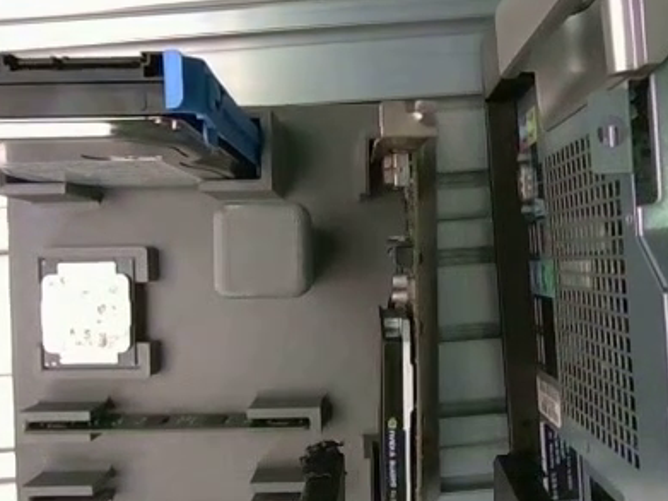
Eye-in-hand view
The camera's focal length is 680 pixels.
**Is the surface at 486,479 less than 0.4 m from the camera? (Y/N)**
Y

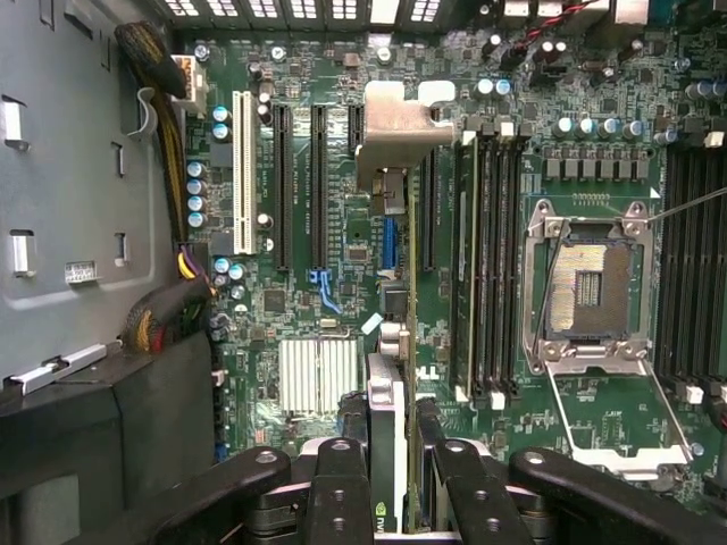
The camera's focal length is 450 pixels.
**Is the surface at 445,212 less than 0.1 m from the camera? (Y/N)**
N

